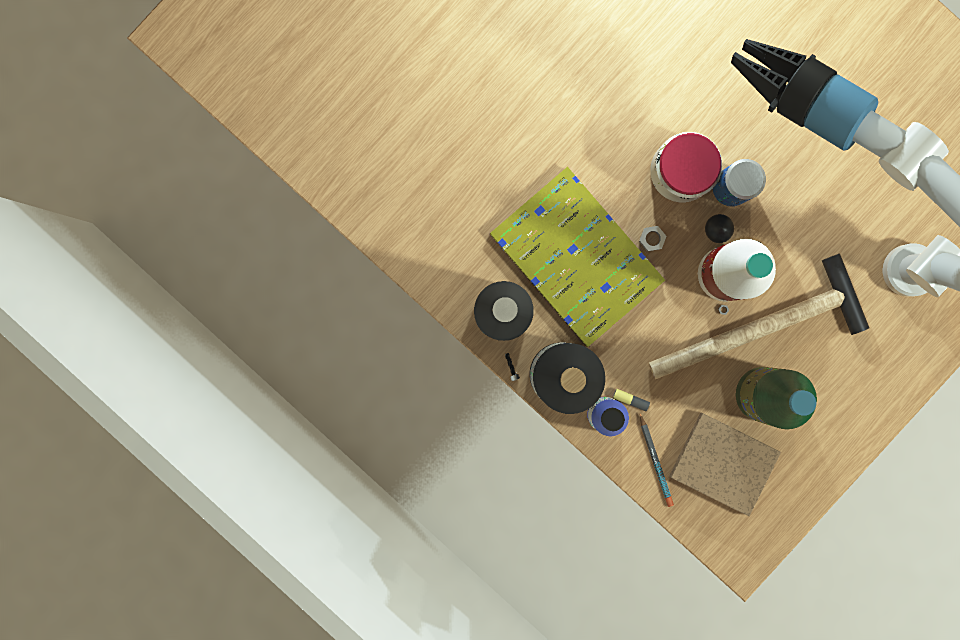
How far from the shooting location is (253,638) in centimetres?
311.0

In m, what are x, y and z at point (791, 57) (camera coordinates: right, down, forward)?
(0.372, -0.313, 2.077)

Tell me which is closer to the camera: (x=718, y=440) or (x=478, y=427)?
(x=718, y=440)

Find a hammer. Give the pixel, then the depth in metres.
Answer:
(775, 322), 2.373 metres

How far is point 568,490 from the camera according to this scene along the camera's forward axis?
10.212 feet

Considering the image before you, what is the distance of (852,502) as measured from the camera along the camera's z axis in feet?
10.212

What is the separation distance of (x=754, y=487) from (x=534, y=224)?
46.8 cm

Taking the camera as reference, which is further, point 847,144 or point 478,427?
point 478,427

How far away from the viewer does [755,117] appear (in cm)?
240.0

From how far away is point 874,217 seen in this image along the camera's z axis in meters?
2.399

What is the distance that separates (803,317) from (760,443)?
18.2 centimetres

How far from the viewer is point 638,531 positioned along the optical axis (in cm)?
311.2

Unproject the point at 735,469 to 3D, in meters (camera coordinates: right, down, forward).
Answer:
(0.348, 0.204, 2.372)

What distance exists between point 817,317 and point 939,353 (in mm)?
175

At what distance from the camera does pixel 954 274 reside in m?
2.156

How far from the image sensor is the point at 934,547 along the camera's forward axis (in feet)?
10.210

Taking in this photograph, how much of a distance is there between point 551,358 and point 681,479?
33.7 centimetres

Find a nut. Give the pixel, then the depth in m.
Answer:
(646, 244), 2.382 m

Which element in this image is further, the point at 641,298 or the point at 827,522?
the point at 827,522
